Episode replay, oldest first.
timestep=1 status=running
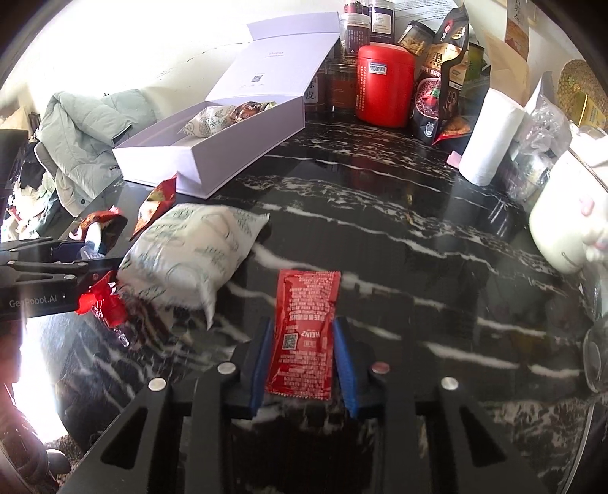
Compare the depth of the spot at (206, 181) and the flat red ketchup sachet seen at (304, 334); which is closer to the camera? the flat red ketchup sachet seen at (304, 334)
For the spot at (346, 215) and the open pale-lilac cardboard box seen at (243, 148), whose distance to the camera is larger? the open pale-lilac cardboard box seen at (243, 148)
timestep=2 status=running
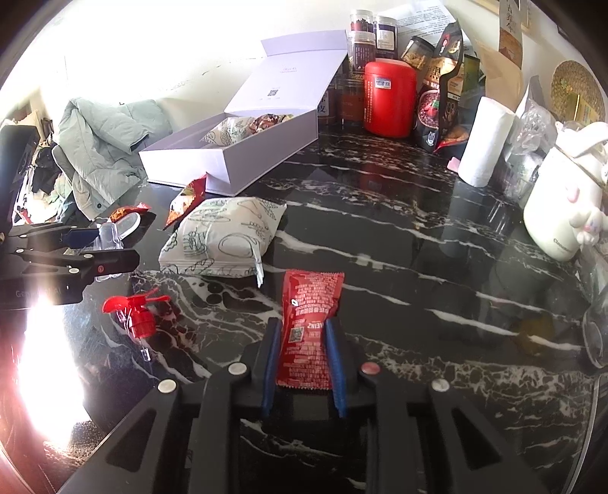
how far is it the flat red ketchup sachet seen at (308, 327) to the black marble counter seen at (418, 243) 12.7 cm
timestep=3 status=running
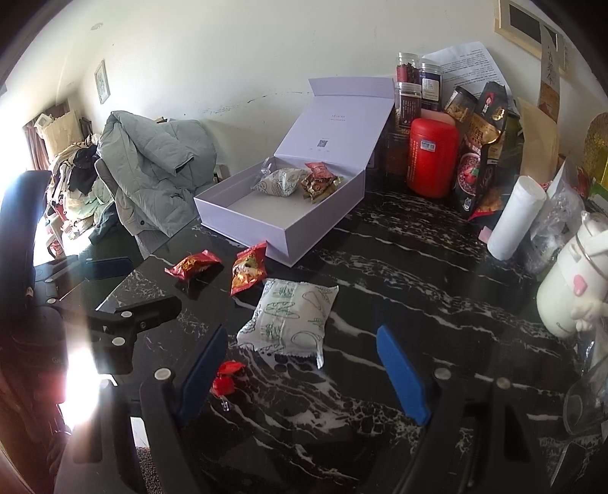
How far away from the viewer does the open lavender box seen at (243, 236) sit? 34.1 cm
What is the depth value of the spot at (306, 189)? 41.5 cm
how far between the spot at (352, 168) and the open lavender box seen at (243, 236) 23.3 cm
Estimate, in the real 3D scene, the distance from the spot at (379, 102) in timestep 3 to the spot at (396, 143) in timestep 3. 10.8 cm
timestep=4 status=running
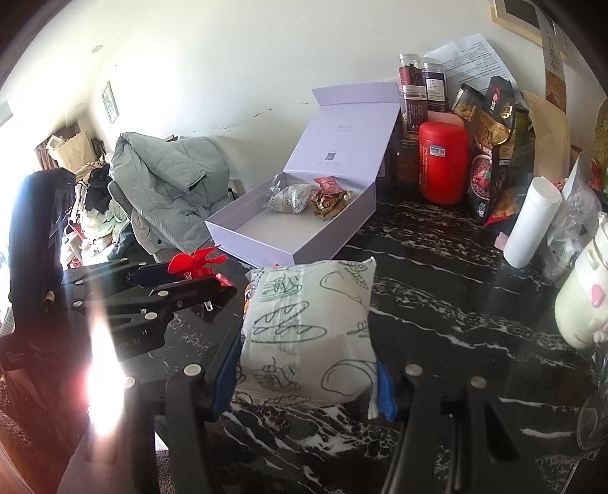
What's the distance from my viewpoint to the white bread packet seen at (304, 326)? 9.3 cm
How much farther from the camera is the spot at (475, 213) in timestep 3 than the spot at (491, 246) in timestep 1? 15.5 cm
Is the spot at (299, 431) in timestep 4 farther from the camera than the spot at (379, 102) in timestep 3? no
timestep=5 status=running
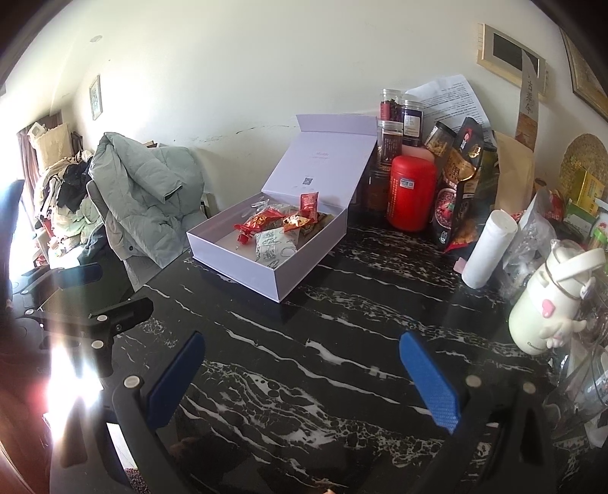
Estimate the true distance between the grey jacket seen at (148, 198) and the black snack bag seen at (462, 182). 99.2 cm
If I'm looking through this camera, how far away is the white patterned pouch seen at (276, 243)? 36.9 cm
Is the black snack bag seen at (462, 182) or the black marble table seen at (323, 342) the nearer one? the black marble table
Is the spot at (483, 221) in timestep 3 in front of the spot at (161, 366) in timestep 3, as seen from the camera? no
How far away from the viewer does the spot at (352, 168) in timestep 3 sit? 40.0 cm
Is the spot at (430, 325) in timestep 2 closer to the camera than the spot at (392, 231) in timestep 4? yes
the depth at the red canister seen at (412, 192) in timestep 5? 41.6 cm
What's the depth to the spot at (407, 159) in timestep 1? 26.4 cm
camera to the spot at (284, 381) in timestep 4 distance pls 8.6 cm
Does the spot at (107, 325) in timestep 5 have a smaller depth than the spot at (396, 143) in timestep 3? yes
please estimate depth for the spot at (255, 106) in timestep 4 70.3 cm
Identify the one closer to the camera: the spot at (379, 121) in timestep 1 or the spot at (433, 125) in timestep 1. the spot at (433, 125) in timestep 1
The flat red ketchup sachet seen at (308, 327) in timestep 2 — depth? 12.2 cm
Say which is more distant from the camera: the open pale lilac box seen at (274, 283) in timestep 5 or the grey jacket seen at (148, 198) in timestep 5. the grey jacket
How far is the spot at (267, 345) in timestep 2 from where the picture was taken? 8.7 cm
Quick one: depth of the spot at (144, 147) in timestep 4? 69.5 cm
